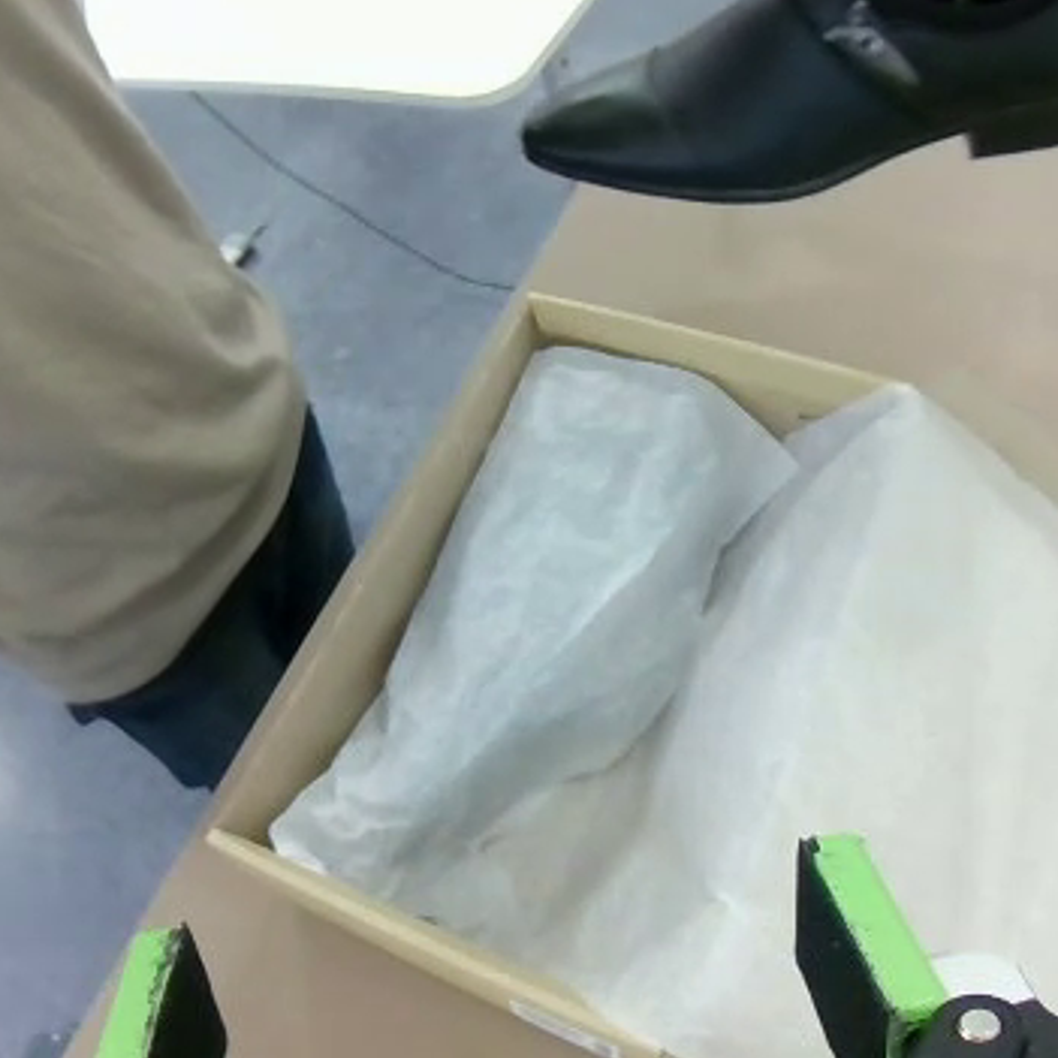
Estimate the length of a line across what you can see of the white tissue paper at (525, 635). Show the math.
True span ~ 13.5 cm
Edges: (429, 582), (658, 709)
Span in the image = sqrt((658 - 429)**2 + (709 - 582)**2) = 262 px
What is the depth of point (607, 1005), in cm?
40.2
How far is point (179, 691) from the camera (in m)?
0.837
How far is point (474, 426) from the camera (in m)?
0.555
